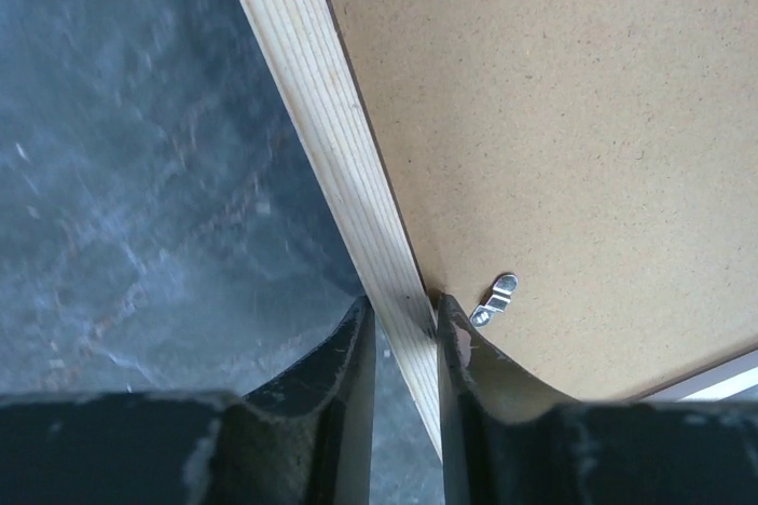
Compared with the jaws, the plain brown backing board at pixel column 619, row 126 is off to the right.
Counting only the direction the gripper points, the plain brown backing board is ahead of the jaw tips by 4 centimeters.
